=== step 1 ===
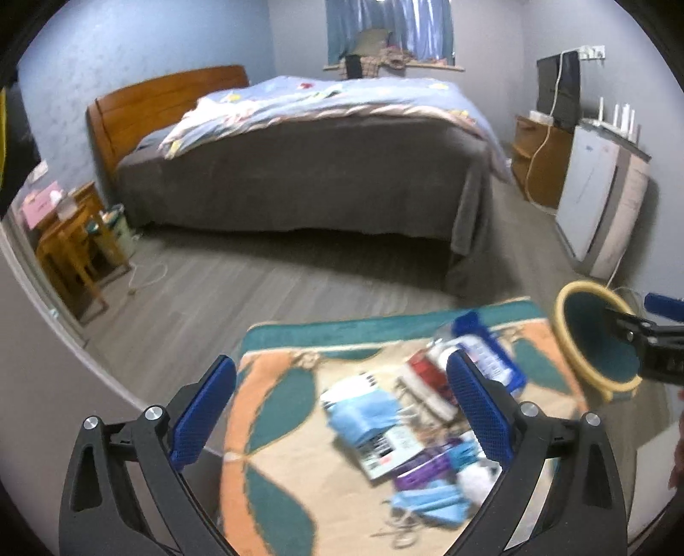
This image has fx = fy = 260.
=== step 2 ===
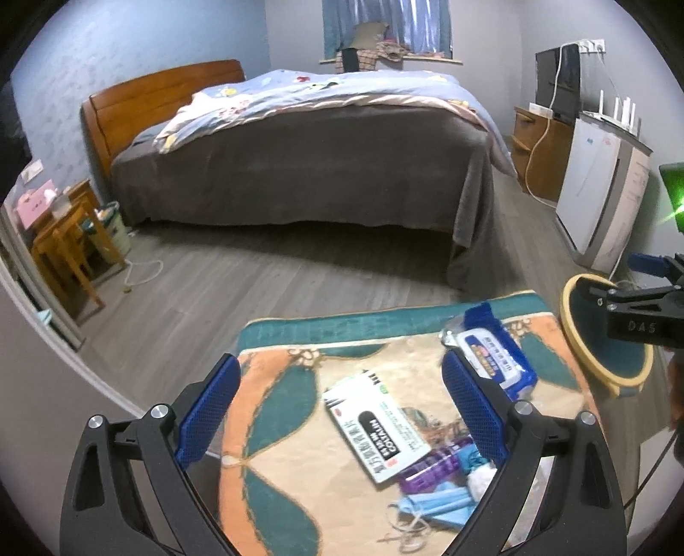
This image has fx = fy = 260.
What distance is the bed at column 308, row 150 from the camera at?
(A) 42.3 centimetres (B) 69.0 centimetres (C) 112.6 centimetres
(B)
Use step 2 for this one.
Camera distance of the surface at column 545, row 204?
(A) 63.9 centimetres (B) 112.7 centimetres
(B)
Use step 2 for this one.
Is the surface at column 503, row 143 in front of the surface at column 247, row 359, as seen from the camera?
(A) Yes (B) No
(B)
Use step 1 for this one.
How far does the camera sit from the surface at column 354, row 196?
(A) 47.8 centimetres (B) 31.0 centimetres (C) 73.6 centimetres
(C)
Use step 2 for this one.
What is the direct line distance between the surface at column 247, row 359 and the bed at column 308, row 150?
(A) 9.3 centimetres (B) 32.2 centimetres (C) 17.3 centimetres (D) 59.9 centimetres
(D)
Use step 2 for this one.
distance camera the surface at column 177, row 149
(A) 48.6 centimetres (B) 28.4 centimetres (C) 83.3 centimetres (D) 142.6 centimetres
(C)
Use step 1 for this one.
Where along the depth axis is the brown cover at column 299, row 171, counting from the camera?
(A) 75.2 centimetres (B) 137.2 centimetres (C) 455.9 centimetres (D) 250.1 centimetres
(A)
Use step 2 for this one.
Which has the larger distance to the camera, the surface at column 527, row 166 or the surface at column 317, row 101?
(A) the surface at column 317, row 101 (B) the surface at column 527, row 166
(B)
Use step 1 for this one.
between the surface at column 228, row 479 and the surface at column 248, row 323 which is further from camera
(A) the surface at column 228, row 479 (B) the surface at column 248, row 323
(B)
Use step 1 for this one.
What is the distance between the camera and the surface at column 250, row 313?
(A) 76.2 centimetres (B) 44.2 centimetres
(A)
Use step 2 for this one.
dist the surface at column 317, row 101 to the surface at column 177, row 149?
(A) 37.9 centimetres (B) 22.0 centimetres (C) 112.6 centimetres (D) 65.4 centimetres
(D)
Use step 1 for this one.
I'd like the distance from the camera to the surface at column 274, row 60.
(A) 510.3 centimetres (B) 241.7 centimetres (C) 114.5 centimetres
(B)
